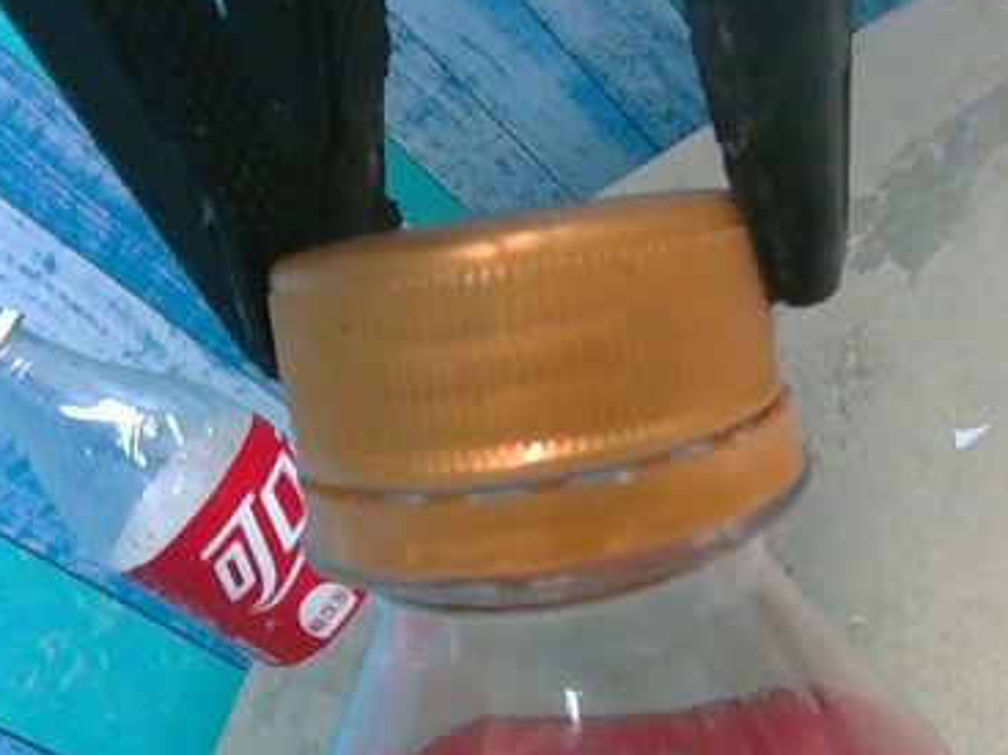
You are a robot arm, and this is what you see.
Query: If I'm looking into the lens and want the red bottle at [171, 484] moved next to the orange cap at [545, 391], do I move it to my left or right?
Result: left
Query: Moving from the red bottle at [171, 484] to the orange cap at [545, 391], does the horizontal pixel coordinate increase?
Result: yes
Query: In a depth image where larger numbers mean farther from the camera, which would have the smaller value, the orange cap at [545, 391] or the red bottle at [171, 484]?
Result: the orange cap
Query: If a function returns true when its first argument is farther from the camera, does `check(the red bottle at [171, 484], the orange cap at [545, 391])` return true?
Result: yes
